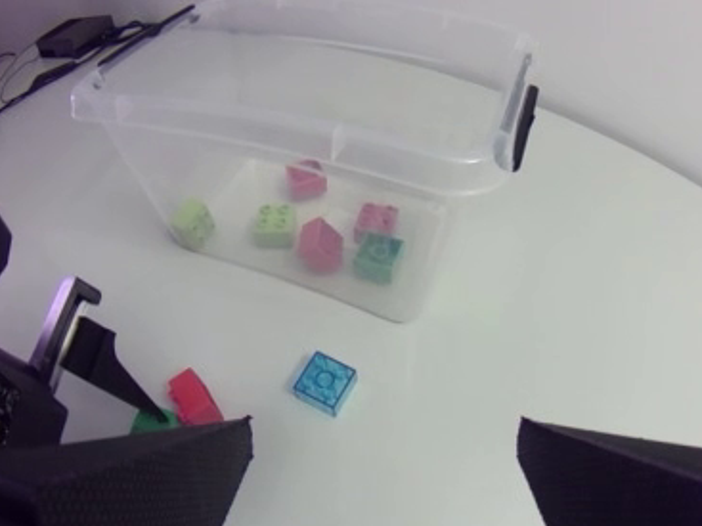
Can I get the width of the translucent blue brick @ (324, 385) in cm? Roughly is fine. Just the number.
3

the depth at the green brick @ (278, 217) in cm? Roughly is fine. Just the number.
26

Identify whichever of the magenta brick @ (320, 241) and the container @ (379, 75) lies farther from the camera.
container

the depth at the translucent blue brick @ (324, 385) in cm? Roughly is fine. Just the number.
28

